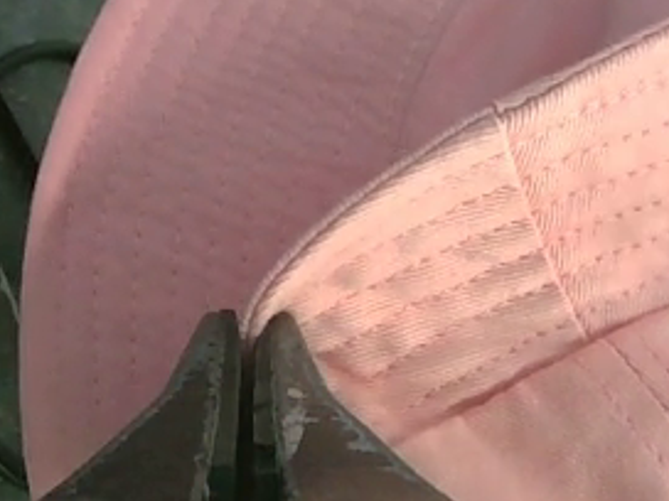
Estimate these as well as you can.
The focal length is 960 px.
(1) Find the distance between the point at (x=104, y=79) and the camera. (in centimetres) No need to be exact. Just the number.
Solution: 16
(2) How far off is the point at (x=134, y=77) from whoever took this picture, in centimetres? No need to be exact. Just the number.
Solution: 16
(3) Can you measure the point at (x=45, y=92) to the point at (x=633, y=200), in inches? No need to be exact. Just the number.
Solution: 8
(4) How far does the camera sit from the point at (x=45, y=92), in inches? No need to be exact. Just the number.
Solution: 12
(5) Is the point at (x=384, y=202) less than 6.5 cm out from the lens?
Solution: no
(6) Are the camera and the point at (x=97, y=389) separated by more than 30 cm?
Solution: no
